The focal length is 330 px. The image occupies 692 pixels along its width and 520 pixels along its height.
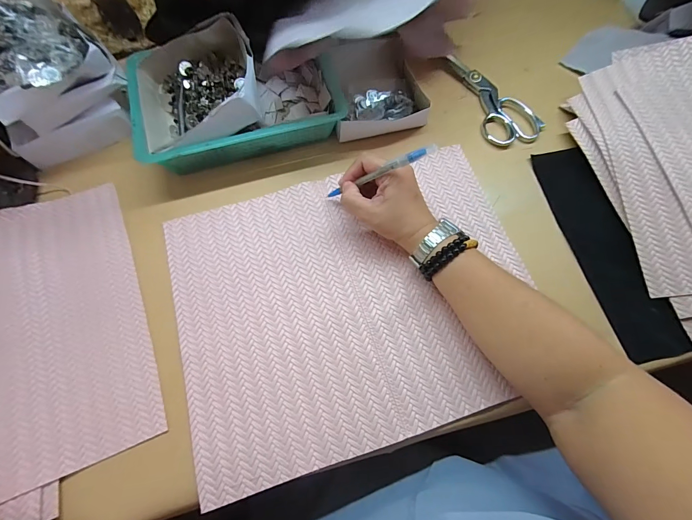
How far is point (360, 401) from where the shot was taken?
13.10 inches

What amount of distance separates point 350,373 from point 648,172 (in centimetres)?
40.8

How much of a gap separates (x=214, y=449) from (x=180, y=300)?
0.519 feet

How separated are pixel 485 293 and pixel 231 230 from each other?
0.29 meters

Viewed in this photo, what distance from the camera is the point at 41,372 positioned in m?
0.33

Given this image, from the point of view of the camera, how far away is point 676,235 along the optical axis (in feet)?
1.19

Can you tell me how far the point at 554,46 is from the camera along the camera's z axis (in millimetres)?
504

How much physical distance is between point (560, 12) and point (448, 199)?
0.40 m

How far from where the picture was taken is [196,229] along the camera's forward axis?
0.40 metres

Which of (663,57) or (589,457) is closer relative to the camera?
(589,457)

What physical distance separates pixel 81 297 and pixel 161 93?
0.27 meters

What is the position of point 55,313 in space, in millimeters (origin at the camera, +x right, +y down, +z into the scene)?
(-314, 57, 359)

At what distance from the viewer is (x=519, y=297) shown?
0.29 meters

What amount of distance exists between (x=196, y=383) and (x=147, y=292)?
11.9cm

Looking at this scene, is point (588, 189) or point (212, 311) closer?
point (212, 311)

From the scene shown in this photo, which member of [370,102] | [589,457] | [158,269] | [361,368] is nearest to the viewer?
[589,457]

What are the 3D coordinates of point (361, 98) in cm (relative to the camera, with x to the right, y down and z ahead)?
(2.1, -22.1, 45.6)

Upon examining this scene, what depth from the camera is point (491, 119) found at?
456 millimetres

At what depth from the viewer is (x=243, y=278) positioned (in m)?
0.38

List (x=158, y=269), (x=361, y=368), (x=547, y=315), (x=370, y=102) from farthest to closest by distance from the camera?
(x=370, y=102) → (x=158, y=269) → (x=361, y=368) → (x=547, y=315)

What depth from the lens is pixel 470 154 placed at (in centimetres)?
45.2

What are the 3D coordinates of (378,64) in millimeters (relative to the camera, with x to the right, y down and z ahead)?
(45, -275, 467)

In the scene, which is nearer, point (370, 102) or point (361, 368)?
point (361, 368)
